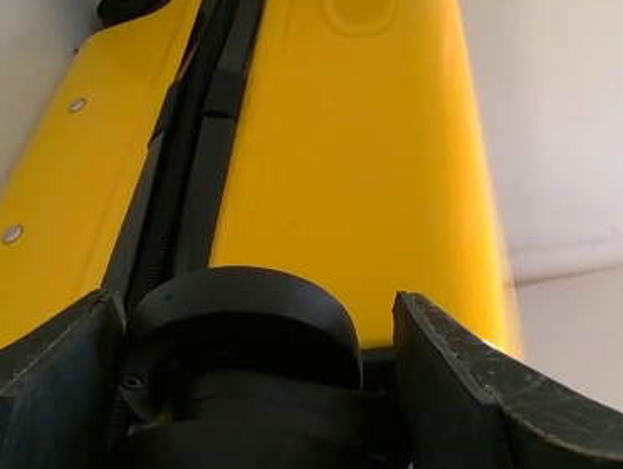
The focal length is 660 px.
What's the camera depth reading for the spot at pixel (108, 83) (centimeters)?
35.1 cm.
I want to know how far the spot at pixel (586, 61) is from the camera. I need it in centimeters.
59.9 cm.
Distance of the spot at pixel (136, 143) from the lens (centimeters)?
30.1 cm.
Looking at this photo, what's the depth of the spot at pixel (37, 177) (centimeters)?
31.6 cm.
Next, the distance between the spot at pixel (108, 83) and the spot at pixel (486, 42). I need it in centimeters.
35.5 cm.
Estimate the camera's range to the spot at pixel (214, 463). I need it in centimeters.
10.4 cm.
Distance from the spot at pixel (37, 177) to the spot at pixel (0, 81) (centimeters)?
5.9 cm.
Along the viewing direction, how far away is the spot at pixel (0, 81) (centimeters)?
33.1 cm.
